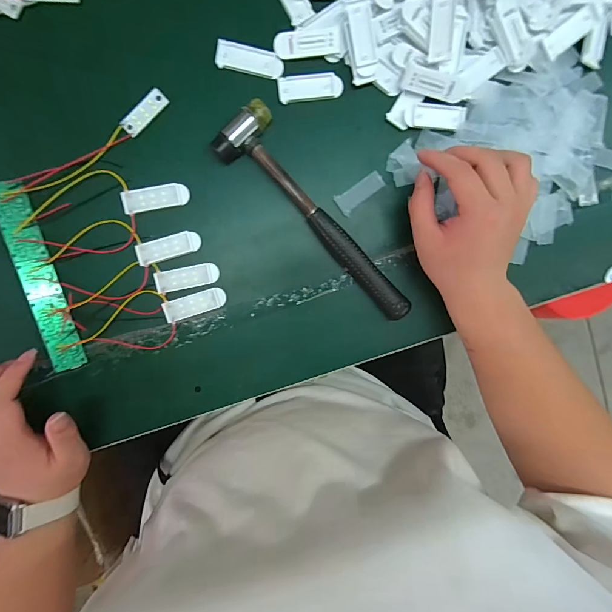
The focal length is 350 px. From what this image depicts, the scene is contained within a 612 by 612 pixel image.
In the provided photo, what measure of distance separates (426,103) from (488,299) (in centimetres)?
18.8

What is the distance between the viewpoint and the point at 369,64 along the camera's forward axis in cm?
30.7

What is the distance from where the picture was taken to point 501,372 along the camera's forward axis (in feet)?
1.00

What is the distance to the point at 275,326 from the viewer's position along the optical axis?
1.136 feet

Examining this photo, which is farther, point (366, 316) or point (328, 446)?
point (366, 316)

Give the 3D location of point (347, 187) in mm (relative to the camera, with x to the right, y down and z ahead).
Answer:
(40, -113, 331)

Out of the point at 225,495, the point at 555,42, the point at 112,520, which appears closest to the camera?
the point at 225,495

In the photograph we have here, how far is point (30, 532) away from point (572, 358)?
145.8cm

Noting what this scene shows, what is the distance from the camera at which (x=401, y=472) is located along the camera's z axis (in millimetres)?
262

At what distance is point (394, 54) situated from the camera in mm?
308

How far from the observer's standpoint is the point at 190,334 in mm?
343

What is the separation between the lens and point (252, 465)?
29.4 cm

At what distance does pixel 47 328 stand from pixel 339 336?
27.2cm

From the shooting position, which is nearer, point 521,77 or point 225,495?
point 225,495

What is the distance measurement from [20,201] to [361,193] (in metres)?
0.31

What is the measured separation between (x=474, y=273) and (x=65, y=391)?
395 millimetres

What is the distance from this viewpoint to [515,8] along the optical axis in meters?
0.30

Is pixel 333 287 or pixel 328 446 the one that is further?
pixel 333 287

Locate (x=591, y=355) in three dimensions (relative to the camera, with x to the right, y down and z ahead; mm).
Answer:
(965, 166, 1187)

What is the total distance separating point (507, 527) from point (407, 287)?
8.13 inches

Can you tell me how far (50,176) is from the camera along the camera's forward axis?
0.975ft

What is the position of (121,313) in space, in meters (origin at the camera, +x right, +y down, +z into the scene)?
(-0.175, 0.007, 0.327)

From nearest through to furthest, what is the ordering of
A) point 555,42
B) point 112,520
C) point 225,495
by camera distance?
point 225,495 → point 555,42 → point 112,520
